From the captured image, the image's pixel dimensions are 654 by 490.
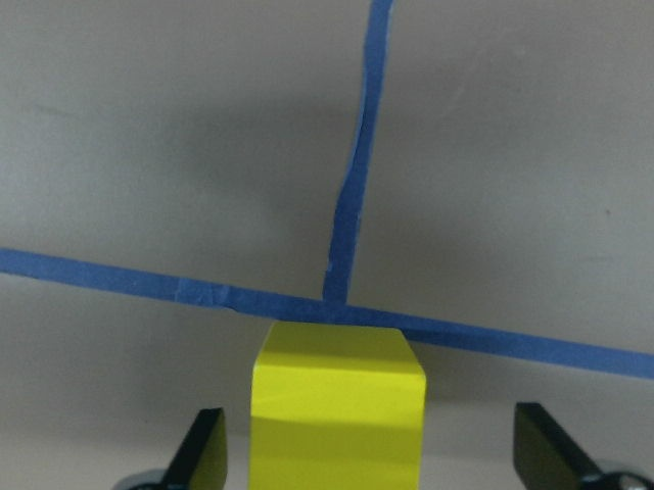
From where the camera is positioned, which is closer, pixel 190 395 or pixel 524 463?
pixel 524 463

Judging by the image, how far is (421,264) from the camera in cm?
18.6

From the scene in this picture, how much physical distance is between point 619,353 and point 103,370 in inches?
8.14

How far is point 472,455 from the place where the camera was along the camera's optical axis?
0.633 feet

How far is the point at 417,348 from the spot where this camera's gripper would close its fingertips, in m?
0.040

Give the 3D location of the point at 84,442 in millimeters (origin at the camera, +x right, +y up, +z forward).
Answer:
(-100, -81, 191)

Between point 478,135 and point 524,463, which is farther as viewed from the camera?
point 478,135

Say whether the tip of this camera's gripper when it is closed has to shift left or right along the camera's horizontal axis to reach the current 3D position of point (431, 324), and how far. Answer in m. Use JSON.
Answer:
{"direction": "right", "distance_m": 0.028}

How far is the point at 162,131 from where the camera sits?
18.0 cm

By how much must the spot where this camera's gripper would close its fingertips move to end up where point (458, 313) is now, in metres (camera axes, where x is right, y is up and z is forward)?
(0.038, 0.031, 0.027)

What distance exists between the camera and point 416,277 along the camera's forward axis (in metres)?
0.186

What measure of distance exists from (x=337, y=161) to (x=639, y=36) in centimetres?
12.3

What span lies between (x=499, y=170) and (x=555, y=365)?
0.082 m

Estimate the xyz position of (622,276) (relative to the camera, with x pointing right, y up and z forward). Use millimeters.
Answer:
(115, -13, 186)

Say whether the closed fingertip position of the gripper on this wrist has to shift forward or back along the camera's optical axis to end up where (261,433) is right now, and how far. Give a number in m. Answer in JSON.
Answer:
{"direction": "back", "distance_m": 0.021}

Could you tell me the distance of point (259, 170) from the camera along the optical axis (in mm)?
182

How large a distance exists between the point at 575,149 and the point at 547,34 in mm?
45

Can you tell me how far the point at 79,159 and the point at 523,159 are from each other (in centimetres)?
17.1

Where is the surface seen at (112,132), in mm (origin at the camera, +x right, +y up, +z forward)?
(-83, 43, 180)

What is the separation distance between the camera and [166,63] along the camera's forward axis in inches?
6.99

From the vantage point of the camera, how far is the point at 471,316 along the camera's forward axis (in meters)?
0.188

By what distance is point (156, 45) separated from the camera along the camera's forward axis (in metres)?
0.177

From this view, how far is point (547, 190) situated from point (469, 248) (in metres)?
0.037

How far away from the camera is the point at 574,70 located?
17.9 cm

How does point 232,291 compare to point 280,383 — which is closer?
point 280,383
